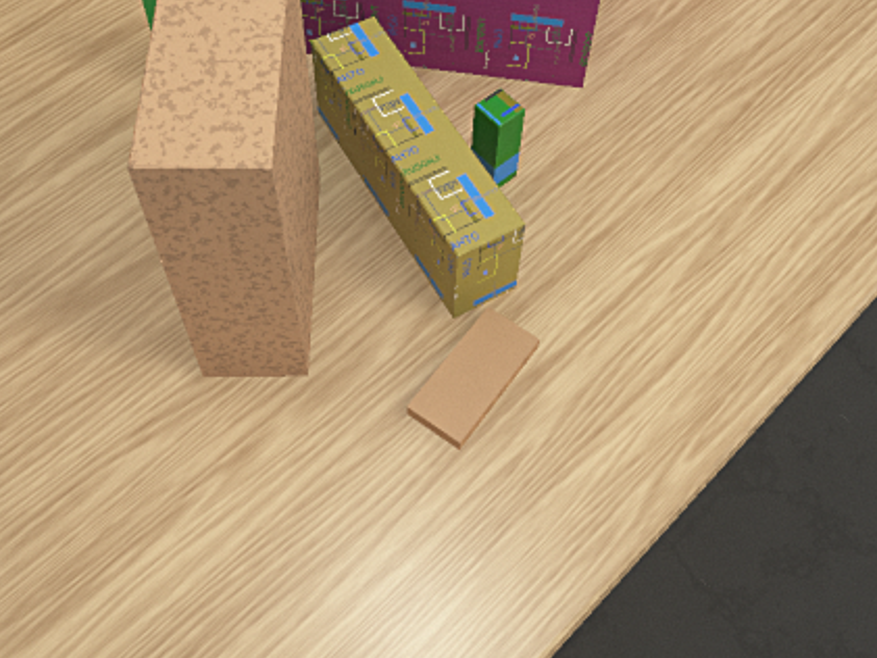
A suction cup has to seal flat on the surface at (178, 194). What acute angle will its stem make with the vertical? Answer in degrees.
90 degrees.
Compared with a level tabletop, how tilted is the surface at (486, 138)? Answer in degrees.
90 degrees.
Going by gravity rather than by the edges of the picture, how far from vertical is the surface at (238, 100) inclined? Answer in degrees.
90 degrees.
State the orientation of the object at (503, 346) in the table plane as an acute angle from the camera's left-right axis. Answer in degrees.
54 degrees.
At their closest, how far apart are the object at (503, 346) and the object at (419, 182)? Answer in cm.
0.6 cm.
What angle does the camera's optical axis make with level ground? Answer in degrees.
62 degrees.
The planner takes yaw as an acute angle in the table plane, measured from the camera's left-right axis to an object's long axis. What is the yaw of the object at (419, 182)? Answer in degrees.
60 degrees.
